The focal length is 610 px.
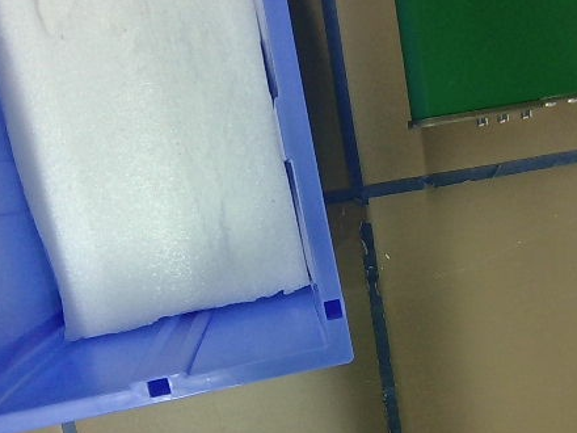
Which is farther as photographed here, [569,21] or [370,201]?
[370,201]

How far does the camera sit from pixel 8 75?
1.302 ft

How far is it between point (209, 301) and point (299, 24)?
0.658 ft

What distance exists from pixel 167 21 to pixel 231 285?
0.17m

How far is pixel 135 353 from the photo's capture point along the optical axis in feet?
1.19

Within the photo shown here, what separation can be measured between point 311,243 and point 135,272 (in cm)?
15.0

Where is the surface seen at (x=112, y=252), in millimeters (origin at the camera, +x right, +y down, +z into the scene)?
(-115, 24, 405)

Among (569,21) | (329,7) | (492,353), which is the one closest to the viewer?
(569,21)

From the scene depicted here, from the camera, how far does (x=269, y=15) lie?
298 millimetres

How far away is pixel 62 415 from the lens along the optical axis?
0.32 metres

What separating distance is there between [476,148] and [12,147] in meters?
0.32

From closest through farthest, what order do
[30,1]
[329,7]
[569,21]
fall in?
1. [569,21]
2. [30,1]
3. [329,7]

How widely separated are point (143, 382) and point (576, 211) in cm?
33.5

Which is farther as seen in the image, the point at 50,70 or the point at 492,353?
the point at 492,353

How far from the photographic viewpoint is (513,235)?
450mm

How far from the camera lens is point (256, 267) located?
1.346ft

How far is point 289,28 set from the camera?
298 mm

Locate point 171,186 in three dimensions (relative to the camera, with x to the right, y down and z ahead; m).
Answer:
(-0.076, -0.019, 0.404)

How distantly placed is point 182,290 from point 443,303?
19.4 cm

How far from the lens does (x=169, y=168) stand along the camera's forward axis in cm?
40.3

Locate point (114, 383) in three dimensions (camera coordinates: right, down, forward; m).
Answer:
(-0.091, 0.088, 0.323)

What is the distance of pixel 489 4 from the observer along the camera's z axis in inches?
14.32

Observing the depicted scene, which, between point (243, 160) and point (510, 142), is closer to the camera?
point (243, 160)
